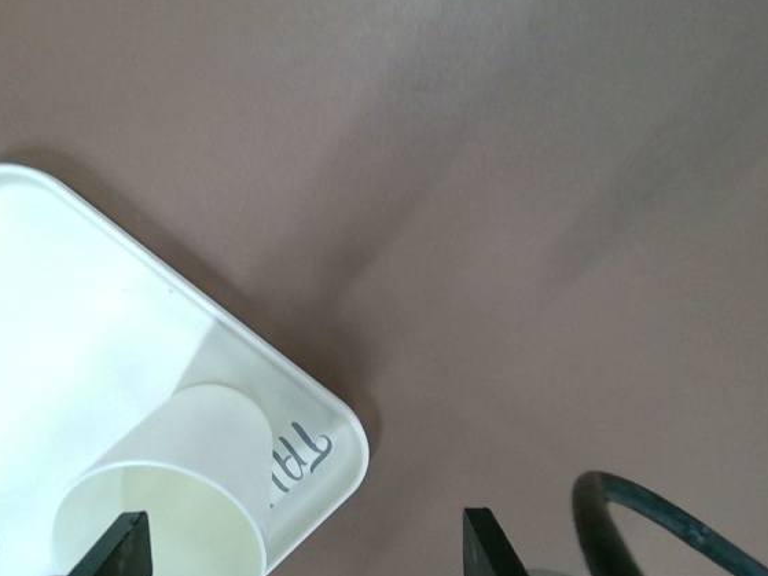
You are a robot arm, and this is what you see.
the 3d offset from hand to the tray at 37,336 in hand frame 5.2 in to the left; 1.7 in up; 3.6 in forward.
